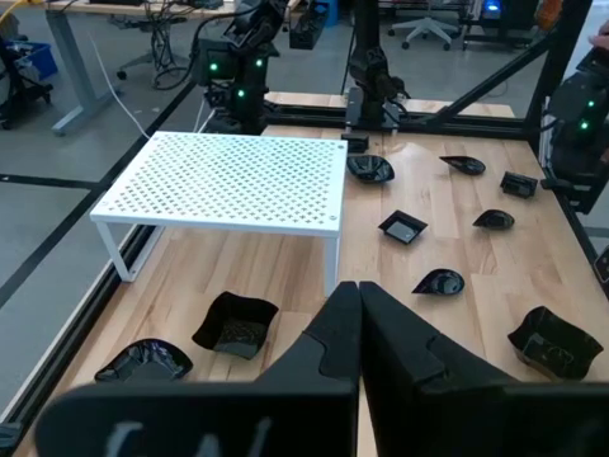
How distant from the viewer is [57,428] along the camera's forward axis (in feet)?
0.115

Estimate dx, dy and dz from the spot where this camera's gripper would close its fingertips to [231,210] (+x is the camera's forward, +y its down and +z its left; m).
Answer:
(0.431, -0.044, 0.109)

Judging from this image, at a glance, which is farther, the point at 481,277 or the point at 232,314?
the point at 481,277

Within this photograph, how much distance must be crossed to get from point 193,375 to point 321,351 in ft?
1.603

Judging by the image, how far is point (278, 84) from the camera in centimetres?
303.3

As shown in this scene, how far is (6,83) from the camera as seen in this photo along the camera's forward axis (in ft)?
9.020

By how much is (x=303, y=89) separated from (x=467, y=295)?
8.598 ft

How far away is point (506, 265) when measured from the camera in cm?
63.7

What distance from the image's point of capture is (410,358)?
0.065 meters

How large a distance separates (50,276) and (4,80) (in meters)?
1.730

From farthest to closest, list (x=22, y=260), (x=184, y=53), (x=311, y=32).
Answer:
(x=184, y=53) > (x=311, y=32) > (x=22, y=260)

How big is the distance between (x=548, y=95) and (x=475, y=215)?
357 mm

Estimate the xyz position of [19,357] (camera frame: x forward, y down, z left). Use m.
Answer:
(1.478, 0.455, 1.004)

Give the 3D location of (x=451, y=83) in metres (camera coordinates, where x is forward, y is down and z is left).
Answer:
(3.113, -1.118, -1.129)

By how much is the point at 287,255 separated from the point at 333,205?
15.7 cm

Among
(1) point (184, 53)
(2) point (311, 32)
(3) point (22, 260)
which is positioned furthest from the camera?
(1) point (184, 53)

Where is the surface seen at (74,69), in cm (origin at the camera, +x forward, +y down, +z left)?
(255.9, -97.1, 140.2)

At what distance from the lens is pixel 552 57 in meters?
0.805

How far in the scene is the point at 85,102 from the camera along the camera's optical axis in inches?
107.13

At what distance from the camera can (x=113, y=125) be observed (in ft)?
9.114

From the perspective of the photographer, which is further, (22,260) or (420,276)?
(22,260)

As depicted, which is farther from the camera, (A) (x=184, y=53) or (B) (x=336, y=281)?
(A) (x=184, y=53)

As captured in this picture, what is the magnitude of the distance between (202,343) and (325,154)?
1.074 ft

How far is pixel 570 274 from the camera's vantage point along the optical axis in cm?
62.1

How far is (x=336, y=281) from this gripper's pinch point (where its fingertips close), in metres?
0.511

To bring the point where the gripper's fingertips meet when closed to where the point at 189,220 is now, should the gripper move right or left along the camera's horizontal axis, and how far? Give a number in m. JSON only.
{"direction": "left", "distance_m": 0.159}

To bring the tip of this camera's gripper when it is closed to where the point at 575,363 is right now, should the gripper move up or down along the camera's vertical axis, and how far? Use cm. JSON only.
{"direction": "down", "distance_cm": 14.3}
